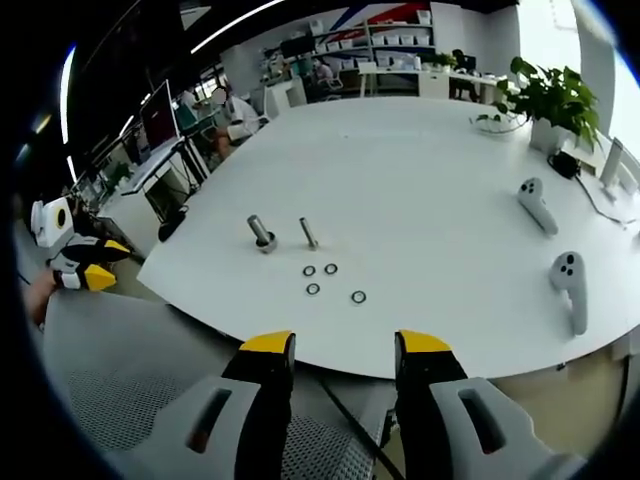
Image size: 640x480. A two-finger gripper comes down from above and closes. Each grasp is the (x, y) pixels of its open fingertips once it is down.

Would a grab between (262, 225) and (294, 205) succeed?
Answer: No

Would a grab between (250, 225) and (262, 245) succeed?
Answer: Yes

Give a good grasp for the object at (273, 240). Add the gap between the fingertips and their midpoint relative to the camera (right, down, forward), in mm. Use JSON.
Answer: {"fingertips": [[249, 242], [273, 224]], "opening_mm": 49, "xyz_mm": [-121, -13, 322]}

